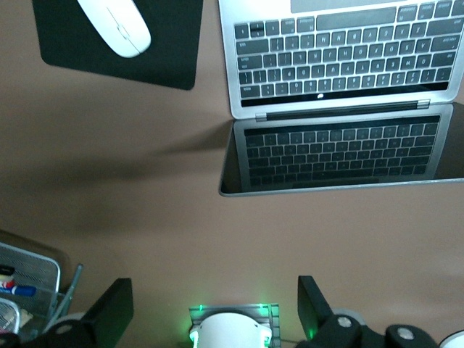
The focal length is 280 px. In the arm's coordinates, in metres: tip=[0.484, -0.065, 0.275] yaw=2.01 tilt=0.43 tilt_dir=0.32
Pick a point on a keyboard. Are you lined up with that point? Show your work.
Keyboard: pixel (403, 46)
Going straight down, the gripper lands at: (236, 124)
Offset right in the picture: about 0.209 m
Offset up in the picture: about 0.102 m
Picture right, in the arm's axes = (cos(yaw), sin(yaw)) = (cos(2.01), sin(2.01)) = (-0.425, 0.905)
Picture up, in the arm's axes = (-sin(yaw), cos(yaw)) = (-0.905, -0.425)
Move = offset right * picture right + offset up * picture up = 0.209 * (-0.425, 0.905) + 0.102 * (-0.905, -0.425) = (-0.181, 0.146) m
Target = tip + move = (0.484, -0.065) + (-0.181, 0.146) = (0.303, 0.081) m
Distance to move = sqrt((-0.181)^2 + 0.146^2) = 0.233 m
Lined up (within 0.02 m)? 0.233 >= 0.02, so no
